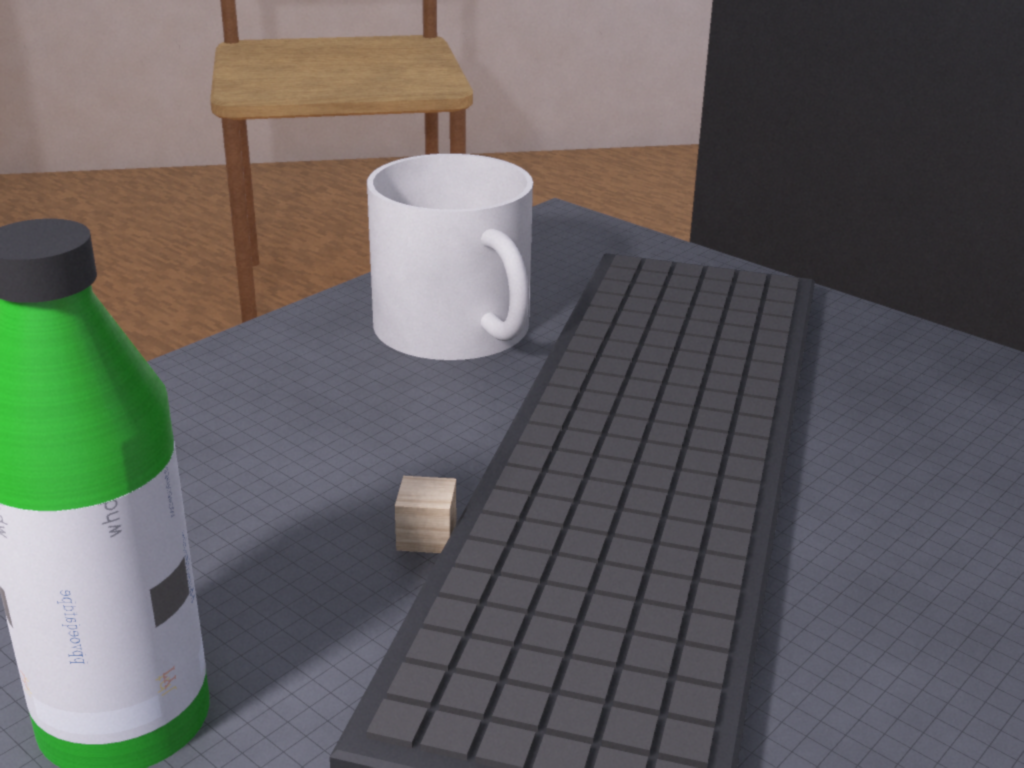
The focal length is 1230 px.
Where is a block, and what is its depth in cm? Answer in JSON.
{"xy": [425, 513], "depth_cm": 51.2}
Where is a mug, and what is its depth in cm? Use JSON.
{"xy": [450, 255], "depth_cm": 64.1}
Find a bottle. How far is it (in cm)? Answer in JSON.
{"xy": [90, 518], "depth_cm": 36.3}
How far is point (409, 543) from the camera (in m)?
0.520
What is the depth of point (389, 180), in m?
0.691
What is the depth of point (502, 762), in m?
0.398
